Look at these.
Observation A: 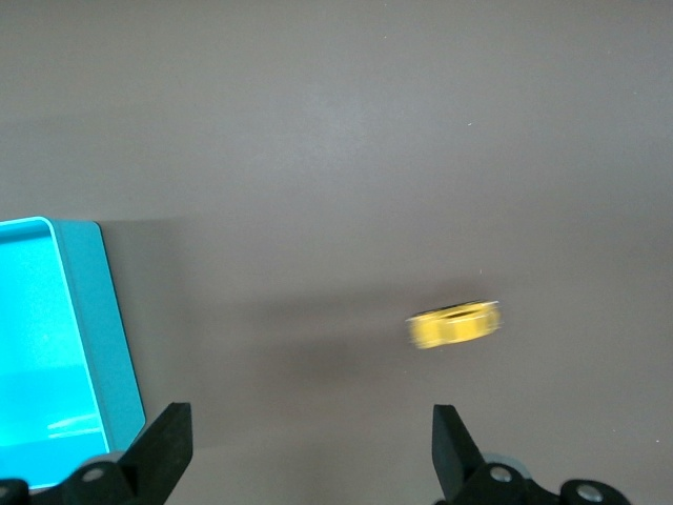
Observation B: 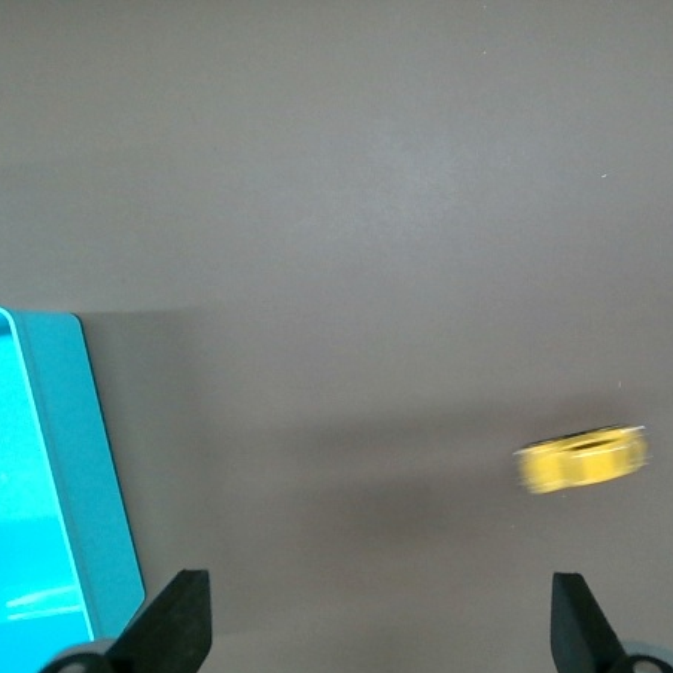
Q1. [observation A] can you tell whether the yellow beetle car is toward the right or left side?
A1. right

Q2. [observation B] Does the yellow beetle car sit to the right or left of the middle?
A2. right

